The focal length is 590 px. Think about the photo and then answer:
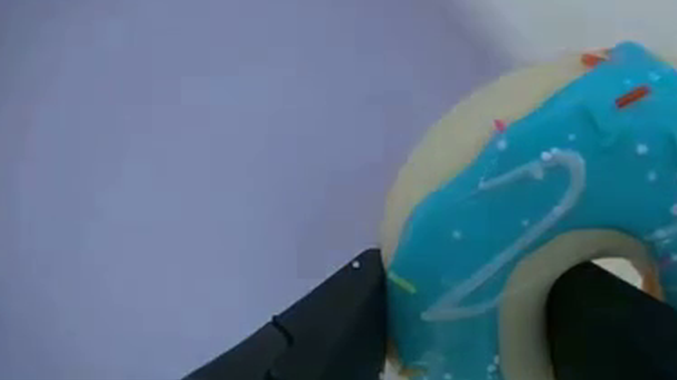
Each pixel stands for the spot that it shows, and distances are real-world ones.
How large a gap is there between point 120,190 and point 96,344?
51 millimetres

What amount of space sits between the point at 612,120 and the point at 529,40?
0.325 feet

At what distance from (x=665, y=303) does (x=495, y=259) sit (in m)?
0.026

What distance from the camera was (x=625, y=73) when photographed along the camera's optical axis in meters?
0.074

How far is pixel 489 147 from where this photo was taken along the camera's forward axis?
0.078 metres

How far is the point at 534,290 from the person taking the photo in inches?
3.20

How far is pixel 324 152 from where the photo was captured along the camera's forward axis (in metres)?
0.178

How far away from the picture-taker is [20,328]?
0.656 ft

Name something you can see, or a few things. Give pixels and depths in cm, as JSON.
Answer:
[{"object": "donut", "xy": [630, 252], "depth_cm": 7.7}]

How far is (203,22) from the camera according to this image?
182 mm

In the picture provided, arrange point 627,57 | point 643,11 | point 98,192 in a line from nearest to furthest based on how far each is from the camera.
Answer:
point 627,57, point 643,11, point 98,192

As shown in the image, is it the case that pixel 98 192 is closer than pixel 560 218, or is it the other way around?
pixel 560 218

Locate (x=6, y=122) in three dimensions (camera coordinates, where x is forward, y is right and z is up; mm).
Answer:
(199, -104, 22)

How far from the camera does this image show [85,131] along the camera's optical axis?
0.634 ft

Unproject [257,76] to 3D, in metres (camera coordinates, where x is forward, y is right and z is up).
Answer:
(0.180, -0.023, 0.034)

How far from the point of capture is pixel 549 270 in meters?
0.080

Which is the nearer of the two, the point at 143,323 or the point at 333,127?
the point at 333,127

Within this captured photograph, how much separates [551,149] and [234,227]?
0.424ft
